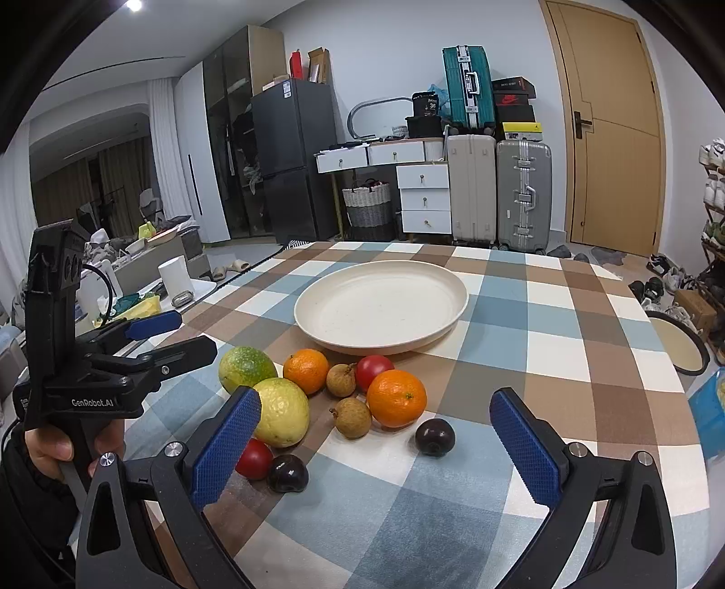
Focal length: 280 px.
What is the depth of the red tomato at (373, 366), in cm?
22.8
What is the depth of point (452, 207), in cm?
176.7
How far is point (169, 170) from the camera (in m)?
2.577
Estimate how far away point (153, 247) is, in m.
1.092
